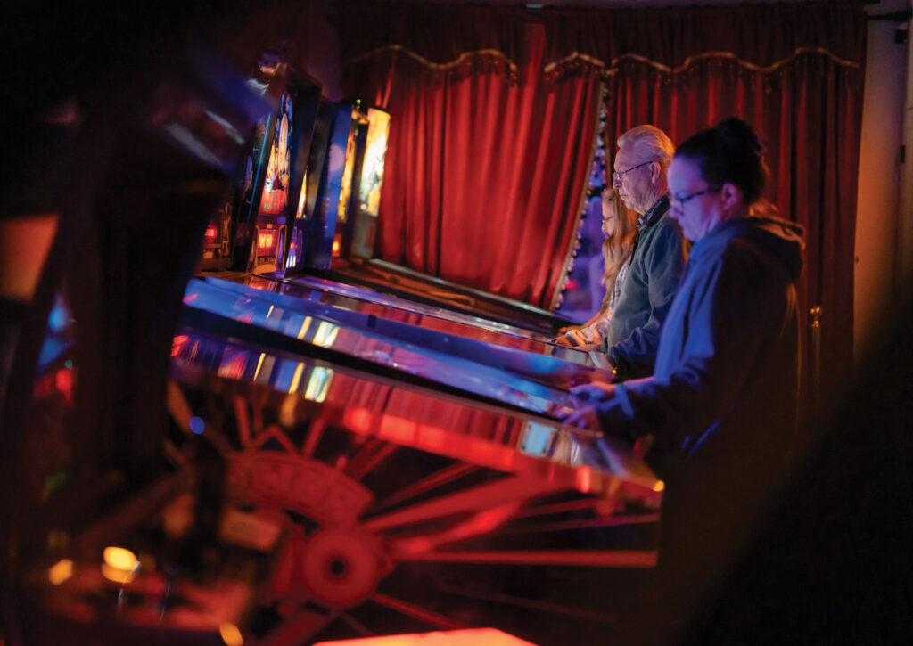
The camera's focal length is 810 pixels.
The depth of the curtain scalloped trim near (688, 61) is 4.58 meters.
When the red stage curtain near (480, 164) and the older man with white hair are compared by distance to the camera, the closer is the older man with white hair.
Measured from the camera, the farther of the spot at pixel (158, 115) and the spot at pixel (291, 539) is the spot at pixel (291, 539).
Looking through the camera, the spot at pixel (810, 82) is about 4.54 meters away.
